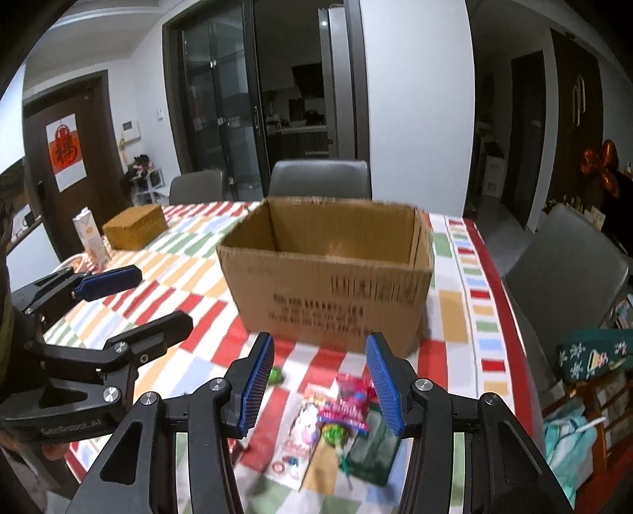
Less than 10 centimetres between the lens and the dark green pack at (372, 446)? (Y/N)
N.
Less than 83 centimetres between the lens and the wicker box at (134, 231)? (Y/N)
Y.
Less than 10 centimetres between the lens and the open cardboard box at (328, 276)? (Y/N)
N.
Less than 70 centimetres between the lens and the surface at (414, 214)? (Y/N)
Y.
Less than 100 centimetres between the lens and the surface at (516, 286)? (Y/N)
Y.
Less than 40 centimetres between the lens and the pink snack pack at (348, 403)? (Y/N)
Y.
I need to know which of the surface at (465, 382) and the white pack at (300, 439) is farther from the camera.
The surface at (465, 382).
